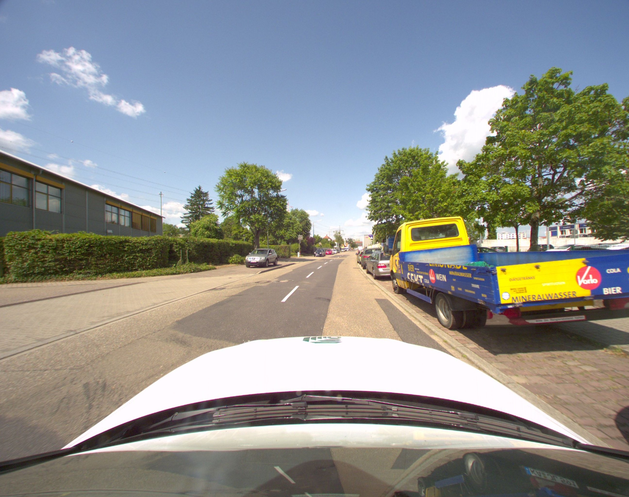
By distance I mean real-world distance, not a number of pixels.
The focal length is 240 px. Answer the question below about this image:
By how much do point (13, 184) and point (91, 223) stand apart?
785 cm

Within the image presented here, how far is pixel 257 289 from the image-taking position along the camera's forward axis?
9.36 m

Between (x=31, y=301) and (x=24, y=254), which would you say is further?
(x=24, y=254)

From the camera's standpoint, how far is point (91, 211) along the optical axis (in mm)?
21950

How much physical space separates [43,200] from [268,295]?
21.2m

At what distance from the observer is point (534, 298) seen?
9.51 feet

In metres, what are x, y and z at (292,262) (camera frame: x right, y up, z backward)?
(-3.30, -1.89, -29.18)

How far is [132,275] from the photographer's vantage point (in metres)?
13.0

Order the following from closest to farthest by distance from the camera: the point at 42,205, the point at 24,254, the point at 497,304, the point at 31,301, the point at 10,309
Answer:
the point at 497,304
the point at 10,309
the point at 31,301
the point at 24,254
the point at 42,205

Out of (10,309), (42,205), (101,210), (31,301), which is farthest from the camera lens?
(101,210)

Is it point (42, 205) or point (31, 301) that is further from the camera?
point (42, 205)

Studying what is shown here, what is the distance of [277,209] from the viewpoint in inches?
1102

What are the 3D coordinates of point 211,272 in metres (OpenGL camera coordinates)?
(-7.20, -1.69, -15.81)

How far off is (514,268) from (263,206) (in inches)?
1086

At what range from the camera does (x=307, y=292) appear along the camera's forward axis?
8430 mm

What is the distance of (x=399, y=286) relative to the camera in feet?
25.8

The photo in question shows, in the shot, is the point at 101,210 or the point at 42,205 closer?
the point at 42,205

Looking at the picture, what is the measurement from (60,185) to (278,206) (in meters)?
17.8

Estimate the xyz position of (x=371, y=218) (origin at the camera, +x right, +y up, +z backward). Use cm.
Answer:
(636, 341, -2851)

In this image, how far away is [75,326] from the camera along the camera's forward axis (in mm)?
5193

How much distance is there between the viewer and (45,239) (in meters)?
11.7

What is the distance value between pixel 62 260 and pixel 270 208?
1790cm

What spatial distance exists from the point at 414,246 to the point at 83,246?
1601 cm
